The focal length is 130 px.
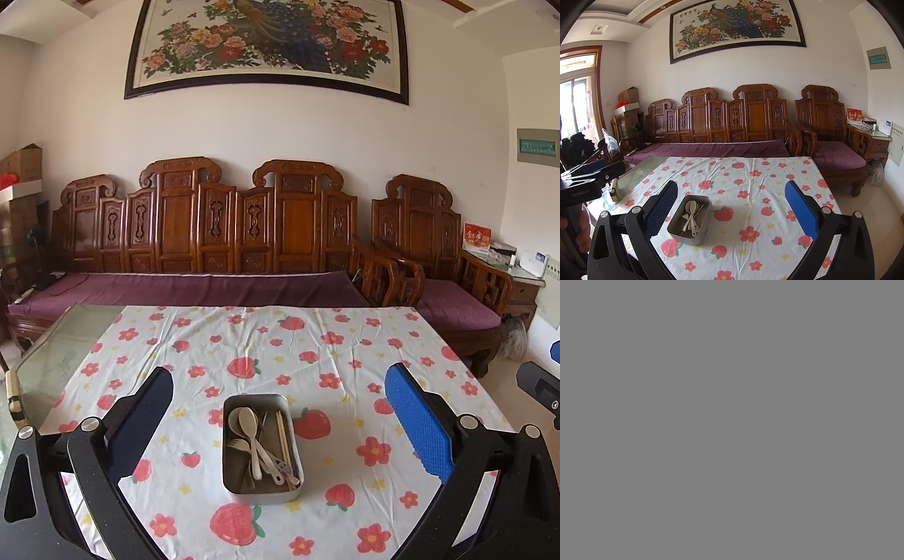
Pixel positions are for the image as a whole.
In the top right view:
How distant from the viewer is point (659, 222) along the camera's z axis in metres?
0.077

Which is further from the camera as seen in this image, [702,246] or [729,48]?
[729,48]

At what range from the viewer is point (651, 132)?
1.862m

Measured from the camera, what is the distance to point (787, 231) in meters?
0.354

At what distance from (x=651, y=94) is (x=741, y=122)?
5.042ft

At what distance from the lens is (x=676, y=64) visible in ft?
4.920

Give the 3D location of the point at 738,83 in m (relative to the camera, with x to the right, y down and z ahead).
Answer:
(0.089, -0.736, 1.447)

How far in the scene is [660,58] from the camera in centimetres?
149.5

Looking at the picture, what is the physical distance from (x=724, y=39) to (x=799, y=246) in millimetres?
1908

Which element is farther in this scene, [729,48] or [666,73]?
[666,73]

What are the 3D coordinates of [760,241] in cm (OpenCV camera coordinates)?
(9.4, 31.3, 34.1)

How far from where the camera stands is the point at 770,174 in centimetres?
69.7

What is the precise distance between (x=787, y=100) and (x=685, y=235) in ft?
5.079

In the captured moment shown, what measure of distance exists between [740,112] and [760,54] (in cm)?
76.9

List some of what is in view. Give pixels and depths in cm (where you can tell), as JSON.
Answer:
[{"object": "red card", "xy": [854, 115]}, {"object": "painting", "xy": [736, 25]}, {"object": "wooden sofa", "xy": [723, 121], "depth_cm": 154.8}, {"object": "tray", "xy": [689, 217], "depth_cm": 43.6}]

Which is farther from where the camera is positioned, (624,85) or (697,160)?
(624,85)

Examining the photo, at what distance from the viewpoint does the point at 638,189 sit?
0.631 meters

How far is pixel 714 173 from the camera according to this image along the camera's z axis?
0.764m
